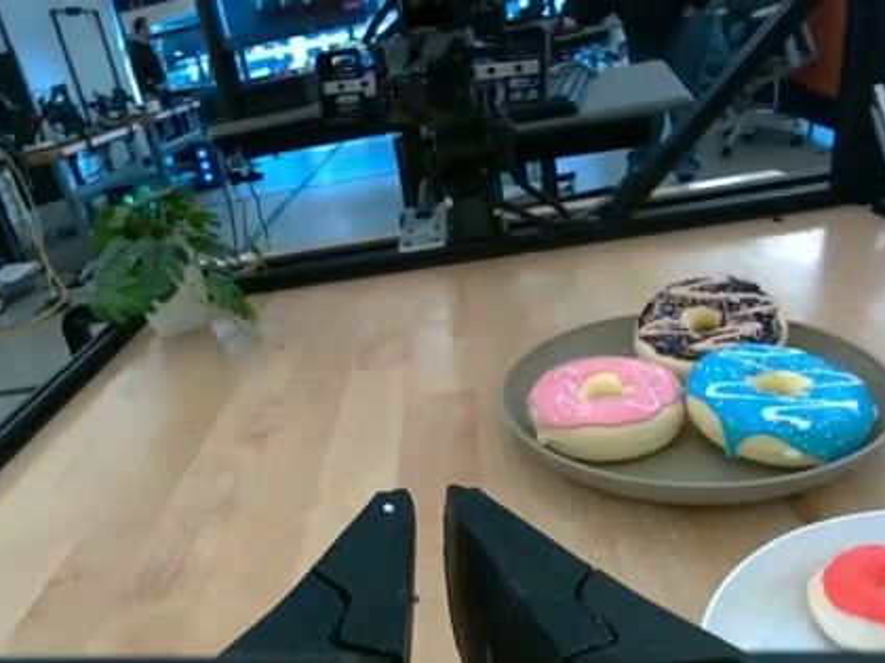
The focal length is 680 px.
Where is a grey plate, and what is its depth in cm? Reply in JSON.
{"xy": [685, 474], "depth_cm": 34.8}
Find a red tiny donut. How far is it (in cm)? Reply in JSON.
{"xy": [869, 569], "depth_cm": 25.4}
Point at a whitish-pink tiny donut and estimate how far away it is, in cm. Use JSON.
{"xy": [607, 400], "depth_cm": 38.1}
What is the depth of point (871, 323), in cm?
45.8
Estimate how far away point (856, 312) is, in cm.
47.4
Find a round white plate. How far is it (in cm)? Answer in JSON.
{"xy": [757, 617], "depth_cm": 25.1}
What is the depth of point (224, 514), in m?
0.409
